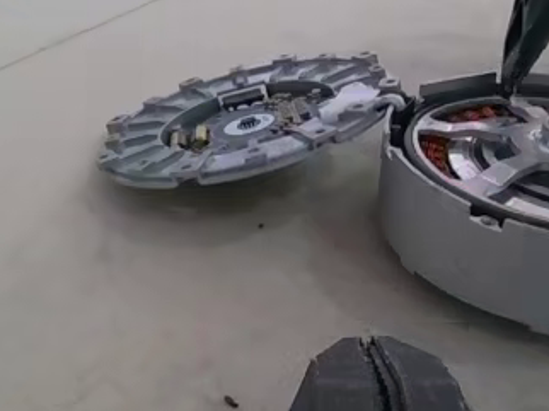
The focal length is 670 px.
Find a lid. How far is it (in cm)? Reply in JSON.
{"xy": [246, 123], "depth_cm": 19.9}
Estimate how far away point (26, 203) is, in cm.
19.4
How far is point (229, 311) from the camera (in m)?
0.163
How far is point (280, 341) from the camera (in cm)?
15.6
